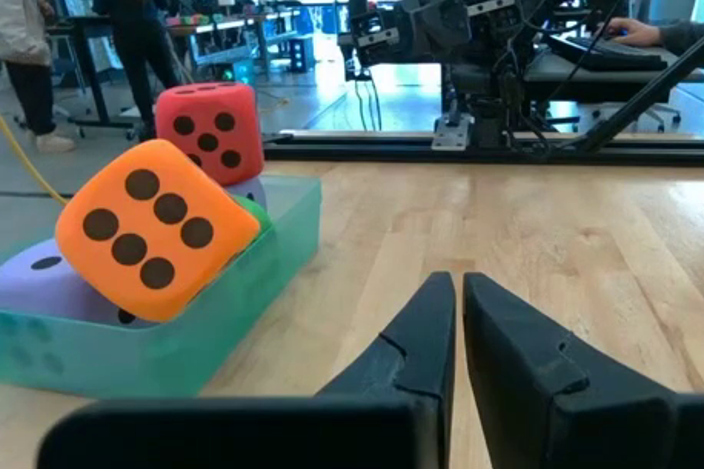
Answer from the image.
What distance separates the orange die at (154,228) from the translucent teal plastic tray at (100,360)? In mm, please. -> 95 mm
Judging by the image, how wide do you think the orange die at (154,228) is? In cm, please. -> 8.4 cm
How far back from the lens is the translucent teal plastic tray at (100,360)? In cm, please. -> 29.8 cm
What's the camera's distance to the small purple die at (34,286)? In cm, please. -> 30.4 cm
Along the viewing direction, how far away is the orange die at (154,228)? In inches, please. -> 10.9 in
